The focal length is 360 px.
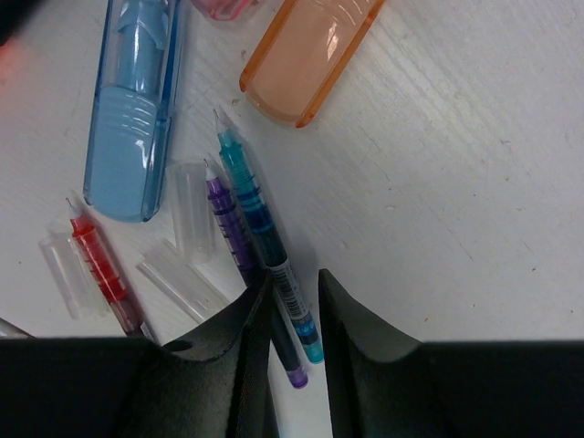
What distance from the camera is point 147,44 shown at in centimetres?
10.9

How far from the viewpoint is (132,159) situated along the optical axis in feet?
0.403

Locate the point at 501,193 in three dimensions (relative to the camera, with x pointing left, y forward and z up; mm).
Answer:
(-80, 141, 12)

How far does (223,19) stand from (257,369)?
0.104 metres

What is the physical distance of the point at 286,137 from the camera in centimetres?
13.2

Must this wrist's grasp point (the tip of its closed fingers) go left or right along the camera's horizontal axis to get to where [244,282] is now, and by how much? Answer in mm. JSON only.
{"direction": "left", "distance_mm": 23}

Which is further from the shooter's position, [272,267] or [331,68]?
[272,267]

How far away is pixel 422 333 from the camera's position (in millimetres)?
175

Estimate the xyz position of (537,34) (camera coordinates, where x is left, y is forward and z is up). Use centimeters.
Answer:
(-7.8, 11.6, 6.2)

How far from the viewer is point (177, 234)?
0.151 metres

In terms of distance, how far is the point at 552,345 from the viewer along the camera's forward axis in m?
0.034

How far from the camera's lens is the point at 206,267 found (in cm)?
15.8

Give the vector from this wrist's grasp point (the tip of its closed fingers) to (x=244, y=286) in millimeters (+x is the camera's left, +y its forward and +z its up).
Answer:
(24, 14, -10)

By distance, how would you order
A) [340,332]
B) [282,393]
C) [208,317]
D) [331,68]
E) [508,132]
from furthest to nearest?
1. [282,393]
2. [208,317]
3. [508,132]
4. [331,68]
5. [340,332]

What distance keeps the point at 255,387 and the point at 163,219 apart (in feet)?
0.277

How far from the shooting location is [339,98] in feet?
0.412

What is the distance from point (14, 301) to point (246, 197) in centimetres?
12.9

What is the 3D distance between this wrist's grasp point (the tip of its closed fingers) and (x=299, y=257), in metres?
0.007

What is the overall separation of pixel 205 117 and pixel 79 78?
1.76 inches

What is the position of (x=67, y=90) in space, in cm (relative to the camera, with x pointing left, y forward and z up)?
(8.2, 12.5, 4.7)

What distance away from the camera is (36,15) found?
11.4 cm

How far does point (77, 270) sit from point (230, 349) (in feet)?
0.387

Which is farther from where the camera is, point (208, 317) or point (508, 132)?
point (208, 317)

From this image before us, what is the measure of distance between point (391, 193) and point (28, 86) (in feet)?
0.452

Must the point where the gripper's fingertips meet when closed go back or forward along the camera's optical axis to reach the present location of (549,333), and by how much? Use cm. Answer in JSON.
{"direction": "forward", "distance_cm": 2.5}

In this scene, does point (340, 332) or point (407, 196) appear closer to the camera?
point (340, 332)

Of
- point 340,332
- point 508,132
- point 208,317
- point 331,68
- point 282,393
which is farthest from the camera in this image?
point 282,393
